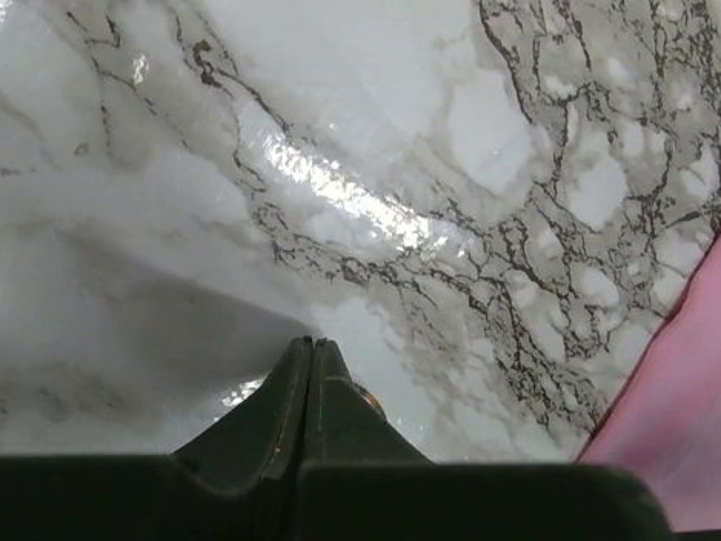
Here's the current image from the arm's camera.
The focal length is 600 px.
### Let me know whether the surface at <199, 294> is farther from the camera than 24 centimetres.
No.

### Let me know whether the surface at <242, 180> is farther from the camera than 8 centimetres.
Yes.

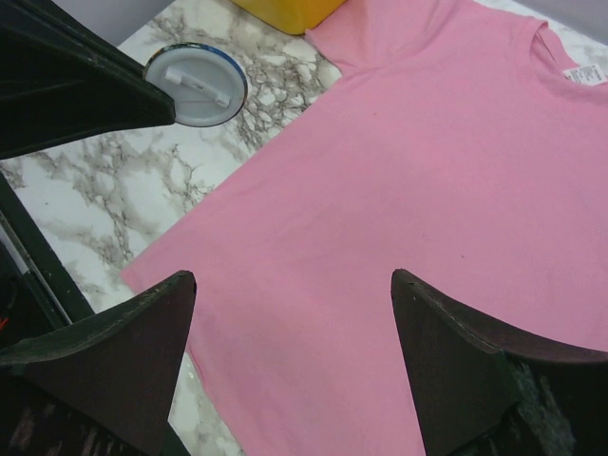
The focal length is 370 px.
### Let me know whether the surface at <459, 356> is farther from the camera than 3.7 centimetres.
Yes.

### Let me know whether the surface at <411, 103> is farther from the camera than 62 centimetres.
No.

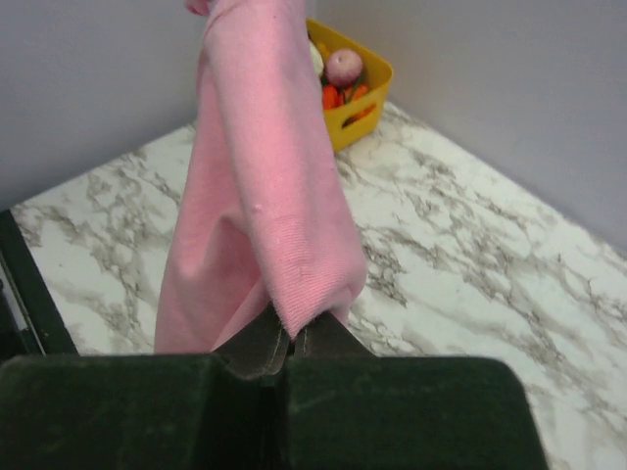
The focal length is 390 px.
### Let me know whether the surface at <538, 102> is farther from the camera than 30 centimetres.
Yes.

### Let me know whether the surface at <217, 156> is farther from the camera than 10 centimetres.
Yes.

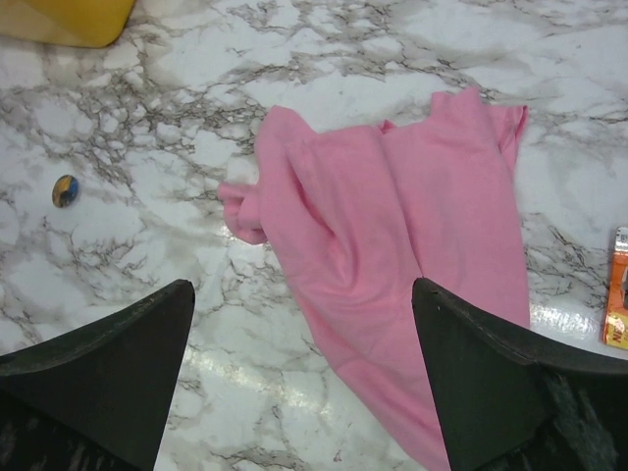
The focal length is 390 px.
### Let me know whether the surface at <167, 80> is farther from the camera than 110 centimetres.
No.

### Let me know whether the surface at <346, 368> is farther from the camera than 19 centimetres.
Yes.

